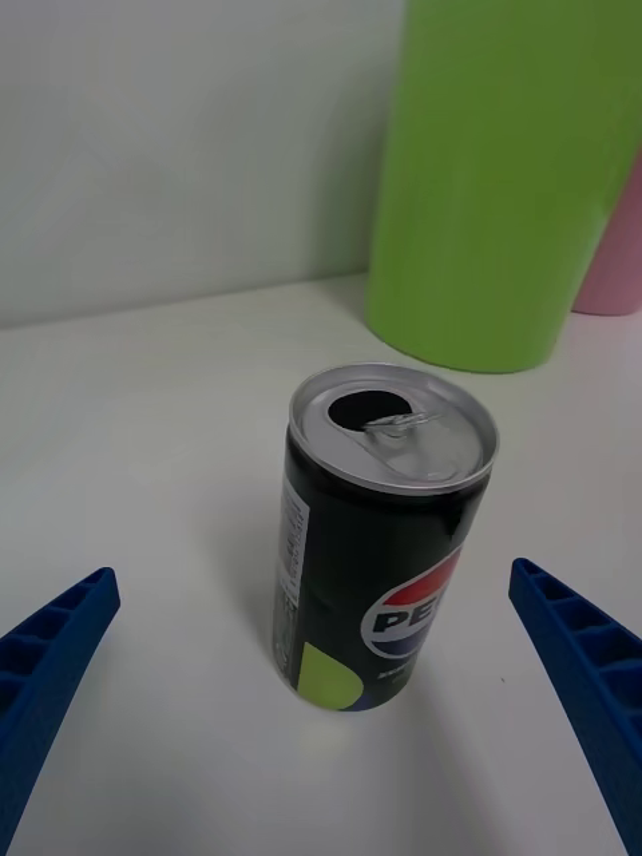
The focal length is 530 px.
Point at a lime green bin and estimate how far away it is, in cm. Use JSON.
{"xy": [504, 158], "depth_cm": 28.5}
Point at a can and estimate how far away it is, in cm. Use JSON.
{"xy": [380, 491], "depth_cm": 11.5}
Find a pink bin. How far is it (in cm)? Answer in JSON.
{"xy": [614, 277], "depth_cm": 44.2}
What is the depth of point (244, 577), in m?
0.212
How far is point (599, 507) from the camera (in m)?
0.266
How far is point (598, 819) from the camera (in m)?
0.151
